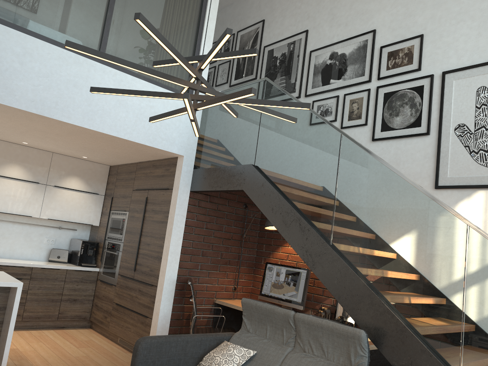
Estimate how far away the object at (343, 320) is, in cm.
432.4
